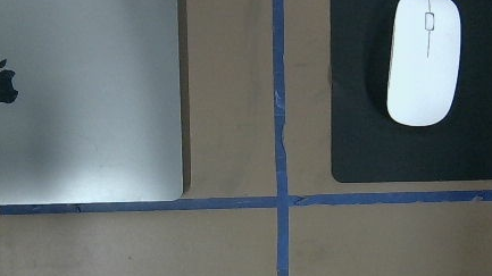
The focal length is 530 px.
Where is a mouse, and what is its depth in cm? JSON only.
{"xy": [427, 25], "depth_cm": 44.3}
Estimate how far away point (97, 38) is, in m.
0.450
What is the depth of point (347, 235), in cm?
48.1
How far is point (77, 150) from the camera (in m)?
0.458
